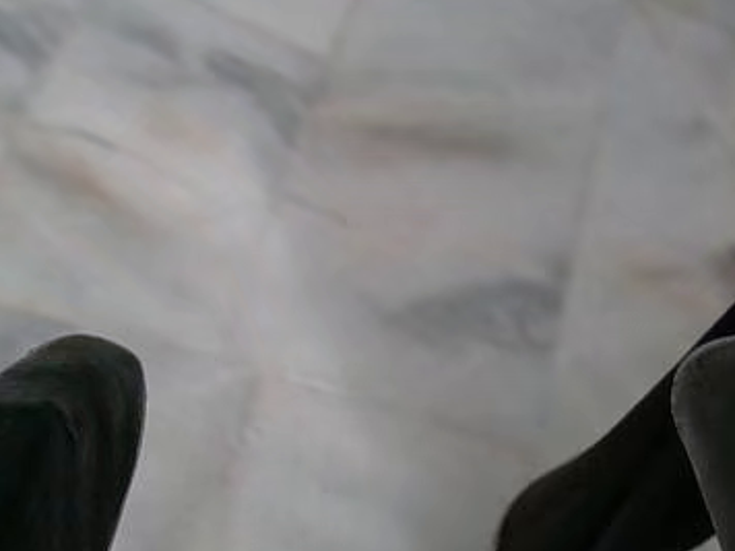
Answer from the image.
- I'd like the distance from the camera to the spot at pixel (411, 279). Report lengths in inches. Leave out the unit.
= 33.3
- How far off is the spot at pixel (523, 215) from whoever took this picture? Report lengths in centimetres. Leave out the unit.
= 89.7
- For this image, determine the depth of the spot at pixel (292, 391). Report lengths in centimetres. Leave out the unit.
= 77.4
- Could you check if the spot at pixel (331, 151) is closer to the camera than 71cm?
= no
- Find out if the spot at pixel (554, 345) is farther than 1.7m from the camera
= no
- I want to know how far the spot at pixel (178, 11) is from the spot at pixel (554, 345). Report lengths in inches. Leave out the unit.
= 21.2
